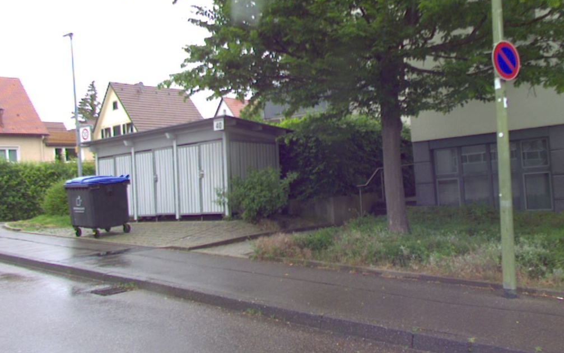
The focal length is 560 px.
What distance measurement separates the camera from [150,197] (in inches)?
564

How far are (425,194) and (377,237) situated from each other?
15.4 feet

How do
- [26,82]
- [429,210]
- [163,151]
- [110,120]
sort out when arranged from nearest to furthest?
[429,210] < [163,151] < [26,82] < [110,120]

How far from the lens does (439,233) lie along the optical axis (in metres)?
8.43

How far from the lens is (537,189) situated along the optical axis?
38.9 ft

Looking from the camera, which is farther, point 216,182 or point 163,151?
point 163,151

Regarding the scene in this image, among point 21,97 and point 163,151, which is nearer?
point 163,151

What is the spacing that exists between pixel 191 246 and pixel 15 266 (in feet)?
10.3

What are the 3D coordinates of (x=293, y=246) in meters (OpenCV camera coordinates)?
(0.18, 1.02, 8.41)

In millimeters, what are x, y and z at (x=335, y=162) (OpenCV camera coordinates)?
(1295, -323, 13429)

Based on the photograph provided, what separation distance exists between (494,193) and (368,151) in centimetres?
353

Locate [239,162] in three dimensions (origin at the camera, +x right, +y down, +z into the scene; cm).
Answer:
(-95, -32, 1285)

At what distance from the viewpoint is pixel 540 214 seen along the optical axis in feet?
34.0

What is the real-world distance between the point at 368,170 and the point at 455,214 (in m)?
3.80

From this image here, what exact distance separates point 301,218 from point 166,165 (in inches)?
141

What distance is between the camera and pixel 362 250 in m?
7.98

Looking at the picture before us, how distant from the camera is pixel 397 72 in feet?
26.9

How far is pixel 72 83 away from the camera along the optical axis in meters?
19.4

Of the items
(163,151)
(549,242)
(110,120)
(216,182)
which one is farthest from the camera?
(110,120)

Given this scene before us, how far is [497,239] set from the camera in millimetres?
7978

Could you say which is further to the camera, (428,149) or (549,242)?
(428,149)

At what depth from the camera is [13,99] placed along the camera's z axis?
4619 centimetres

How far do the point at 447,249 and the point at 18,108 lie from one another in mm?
45244
